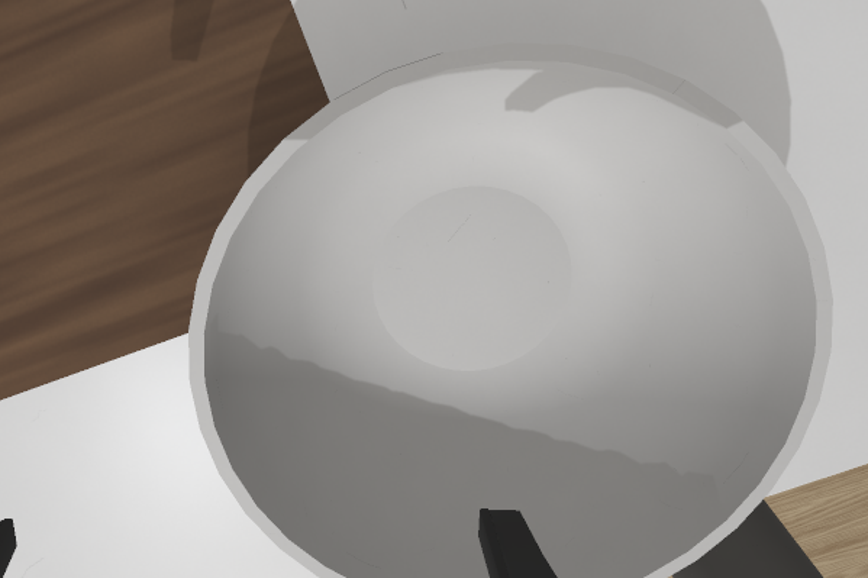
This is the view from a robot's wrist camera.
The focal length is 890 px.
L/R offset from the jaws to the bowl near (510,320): Right: 5.9 cm.
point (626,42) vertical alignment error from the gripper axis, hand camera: Up: 5.6 cm.
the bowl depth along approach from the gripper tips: 8.8 cm.
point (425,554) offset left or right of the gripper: Right: 3.6 cm.
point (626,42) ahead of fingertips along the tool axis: 9.4 cm.
